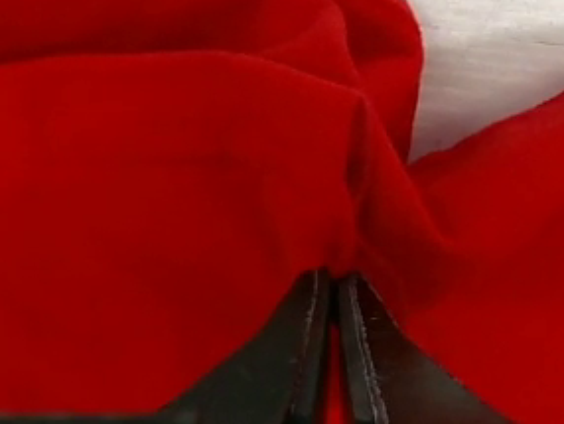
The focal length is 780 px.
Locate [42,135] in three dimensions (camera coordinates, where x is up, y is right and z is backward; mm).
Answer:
(15, -47, -156)

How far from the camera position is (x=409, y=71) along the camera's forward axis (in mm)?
159

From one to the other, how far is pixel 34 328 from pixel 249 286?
0.050 metres

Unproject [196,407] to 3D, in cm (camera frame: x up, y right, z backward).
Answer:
(-2.1, -0.9, -8.6)

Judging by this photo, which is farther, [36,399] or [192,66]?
[36,399]

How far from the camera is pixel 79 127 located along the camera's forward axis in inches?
6.10

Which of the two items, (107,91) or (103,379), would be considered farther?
(103,379)

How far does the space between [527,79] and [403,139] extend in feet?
0.107

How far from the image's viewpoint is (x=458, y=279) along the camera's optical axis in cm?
16.9

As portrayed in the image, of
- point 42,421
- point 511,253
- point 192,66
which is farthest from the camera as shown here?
point 511,253

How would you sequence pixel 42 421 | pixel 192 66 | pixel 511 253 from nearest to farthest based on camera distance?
1. pixel 42 421
2. pixel 192 66
3. pixel 511 253

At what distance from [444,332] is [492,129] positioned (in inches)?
1.95

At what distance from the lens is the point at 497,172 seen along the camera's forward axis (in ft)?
0.527

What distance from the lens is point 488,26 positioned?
167 millimetres

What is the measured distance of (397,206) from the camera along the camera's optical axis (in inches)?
5.85

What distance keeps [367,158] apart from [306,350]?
48 millimetres

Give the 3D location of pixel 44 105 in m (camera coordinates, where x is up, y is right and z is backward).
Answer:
(0.021, -0.046, -0.153)

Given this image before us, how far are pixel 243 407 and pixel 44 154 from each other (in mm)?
90

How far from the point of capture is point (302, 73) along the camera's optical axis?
138mm

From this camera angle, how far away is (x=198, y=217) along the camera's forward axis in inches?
6.39

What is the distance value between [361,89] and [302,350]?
0.206ft

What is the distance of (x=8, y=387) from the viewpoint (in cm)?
18.2
